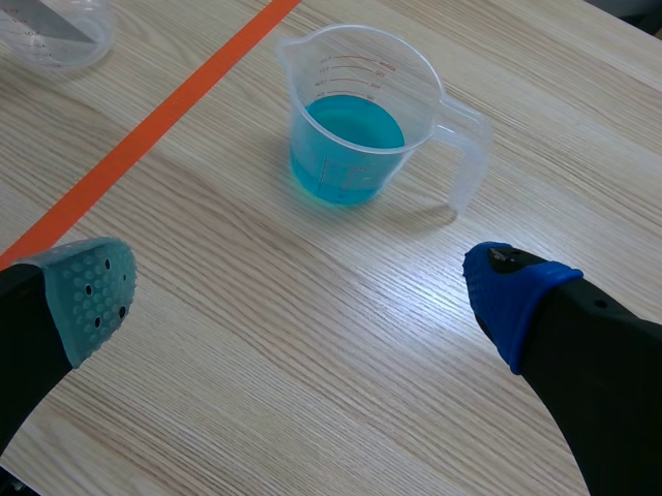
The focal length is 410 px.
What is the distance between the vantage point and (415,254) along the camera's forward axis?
0.29 metres

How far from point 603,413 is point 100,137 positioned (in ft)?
1.08

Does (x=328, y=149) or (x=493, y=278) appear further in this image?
(x=328, y=149)

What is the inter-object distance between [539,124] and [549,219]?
0.09m

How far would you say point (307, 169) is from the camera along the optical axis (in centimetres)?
26.7

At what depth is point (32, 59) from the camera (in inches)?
11.35

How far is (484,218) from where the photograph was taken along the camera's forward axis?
31.3 centimetres

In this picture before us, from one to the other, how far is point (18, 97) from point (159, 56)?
106 mm

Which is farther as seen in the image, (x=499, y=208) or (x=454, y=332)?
(x=499, y=208)

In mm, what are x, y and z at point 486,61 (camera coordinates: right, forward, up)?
(140, 375, 173)

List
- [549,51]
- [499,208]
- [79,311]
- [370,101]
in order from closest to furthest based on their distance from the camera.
1. [79,311]
2. [370,101]
3. [499,208]
4. [549,51]

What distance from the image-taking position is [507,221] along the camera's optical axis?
31.5 centimetres

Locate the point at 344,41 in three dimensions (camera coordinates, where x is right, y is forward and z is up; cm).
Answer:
(0.5, 25.0, 12.7)

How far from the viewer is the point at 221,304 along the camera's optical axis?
0.26m

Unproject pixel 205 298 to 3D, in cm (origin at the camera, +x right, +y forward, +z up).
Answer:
(-8.5, 26.2, -3.4)

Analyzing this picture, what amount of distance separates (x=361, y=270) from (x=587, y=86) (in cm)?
29.6

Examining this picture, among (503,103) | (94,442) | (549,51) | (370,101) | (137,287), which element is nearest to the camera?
(94,442)

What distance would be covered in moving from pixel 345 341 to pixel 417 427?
0.07 metres

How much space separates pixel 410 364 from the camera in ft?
0.87

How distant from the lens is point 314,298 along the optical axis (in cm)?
27.2

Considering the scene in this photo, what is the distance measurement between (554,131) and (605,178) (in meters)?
0.06

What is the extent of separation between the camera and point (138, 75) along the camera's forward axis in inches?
12.43

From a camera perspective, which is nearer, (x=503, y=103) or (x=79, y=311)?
(x=79, y=311)
